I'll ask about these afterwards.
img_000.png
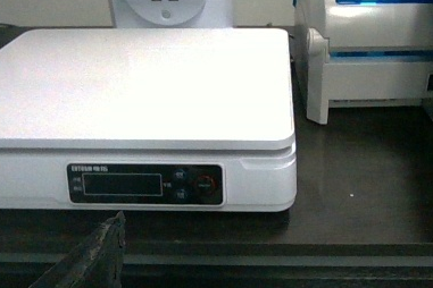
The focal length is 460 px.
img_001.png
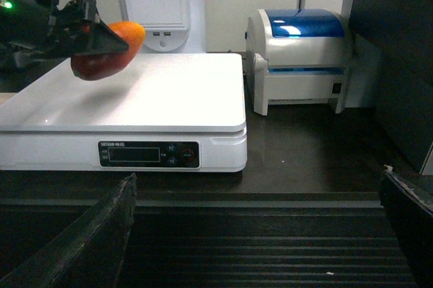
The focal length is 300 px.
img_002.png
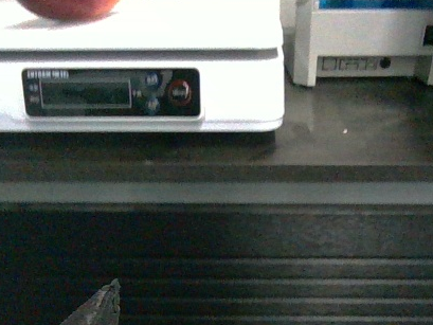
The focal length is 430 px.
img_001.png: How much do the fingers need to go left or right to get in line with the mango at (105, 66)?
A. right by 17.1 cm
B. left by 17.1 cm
B
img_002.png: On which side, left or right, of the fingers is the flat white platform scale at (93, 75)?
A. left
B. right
A
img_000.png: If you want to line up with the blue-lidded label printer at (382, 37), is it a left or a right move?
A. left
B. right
B
